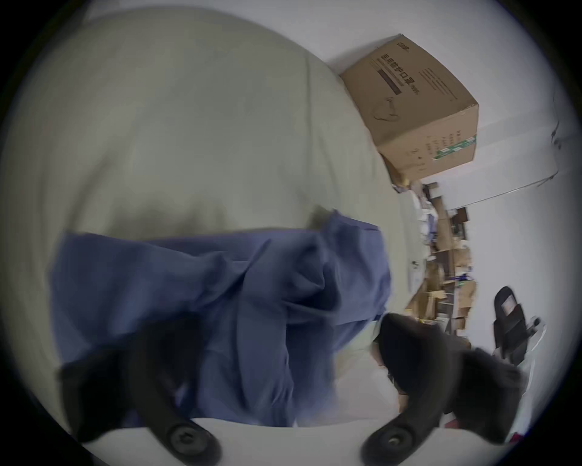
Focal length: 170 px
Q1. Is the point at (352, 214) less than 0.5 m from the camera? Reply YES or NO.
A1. YES.

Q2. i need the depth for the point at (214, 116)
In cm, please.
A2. Roughly 15.8 cm.

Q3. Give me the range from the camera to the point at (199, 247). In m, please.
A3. Roughly 0.112 m.

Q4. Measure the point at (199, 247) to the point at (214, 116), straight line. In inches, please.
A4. Roughly 6.2 in.

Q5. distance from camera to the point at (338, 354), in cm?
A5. Roughly 22.3 cm.

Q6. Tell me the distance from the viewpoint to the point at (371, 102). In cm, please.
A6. Roughly 56.5 cm.

